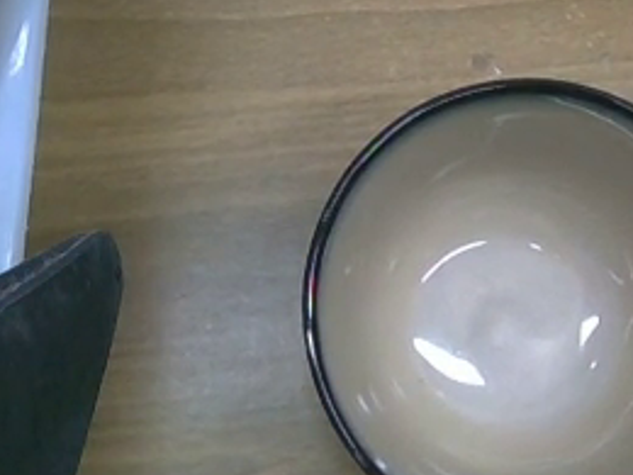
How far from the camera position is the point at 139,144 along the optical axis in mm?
322

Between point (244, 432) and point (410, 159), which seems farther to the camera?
point (244, 432)

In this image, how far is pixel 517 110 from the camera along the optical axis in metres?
0.26

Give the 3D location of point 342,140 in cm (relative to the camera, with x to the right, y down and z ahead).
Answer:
(0.9, -3.3, 32.3)

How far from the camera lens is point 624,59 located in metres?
0.33

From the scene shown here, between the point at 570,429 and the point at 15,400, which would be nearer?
the point at 15,400

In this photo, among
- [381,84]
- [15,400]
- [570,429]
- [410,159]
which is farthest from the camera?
[381,84]

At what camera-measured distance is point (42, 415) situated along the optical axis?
12.9cm

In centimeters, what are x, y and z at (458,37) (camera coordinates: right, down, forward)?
(5.0, -7.1, 33.1)

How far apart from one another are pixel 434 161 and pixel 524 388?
0.268ft

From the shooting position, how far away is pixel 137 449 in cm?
30.2

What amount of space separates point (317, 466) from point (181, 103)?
12.6 centimetres

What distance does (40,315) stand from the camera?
5.00 inches

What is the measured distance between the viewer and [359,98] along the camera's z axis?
1.068 ft

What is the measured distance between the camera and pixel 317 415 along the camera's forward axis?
0.30m

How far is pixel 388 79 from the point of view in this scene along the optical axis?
0.33 meters

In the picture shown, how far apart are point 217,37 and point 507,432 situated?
163mm

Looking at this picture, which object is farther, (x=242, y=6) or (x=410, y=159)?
(x=242, y=6)

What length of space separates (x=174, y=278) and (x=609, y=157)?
0.463 feet

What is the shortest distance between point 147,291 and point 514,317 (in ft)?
0.38

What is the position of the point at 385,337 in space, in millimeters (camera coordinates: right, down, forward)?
(22, 30, 299)

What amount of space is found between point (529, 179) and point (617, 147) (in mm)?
35

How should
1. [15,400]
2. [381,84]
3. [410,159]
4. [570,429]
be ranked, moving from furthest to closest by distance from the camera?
[381,84] > [570,429] > [410,159] > [15,400]
